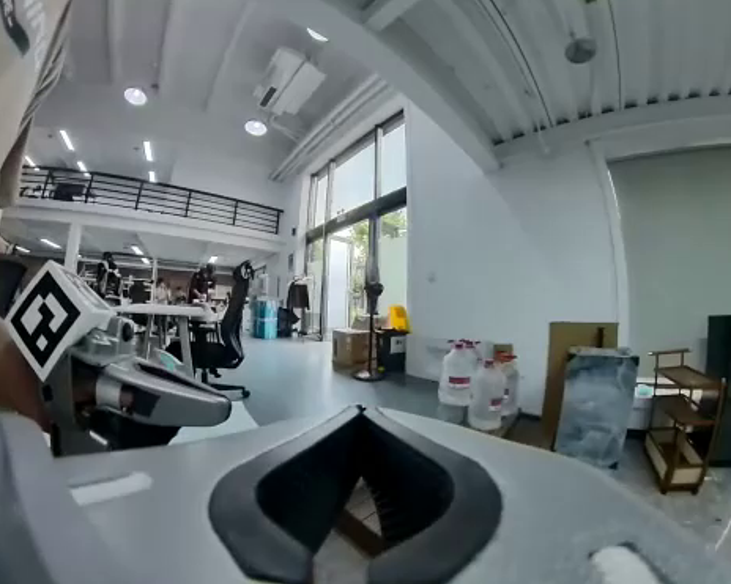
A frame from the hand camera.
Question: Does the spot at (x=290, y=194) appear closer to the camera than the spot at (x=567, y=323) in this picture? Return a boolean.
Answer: False

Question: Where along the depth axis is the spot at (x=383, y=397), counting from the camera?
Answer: Depth: 2.06 m.

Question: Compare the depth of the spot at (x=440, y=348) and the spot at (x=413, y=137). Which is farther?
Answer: The spot at (x=413, y=137) is further away.

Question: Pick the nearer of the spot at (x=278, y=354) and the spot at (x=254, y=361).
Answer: The spot at (x=254, y=361), by the look of it.

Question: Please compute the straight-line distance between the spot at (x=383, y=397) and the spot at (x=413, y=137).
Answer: 3.52 m

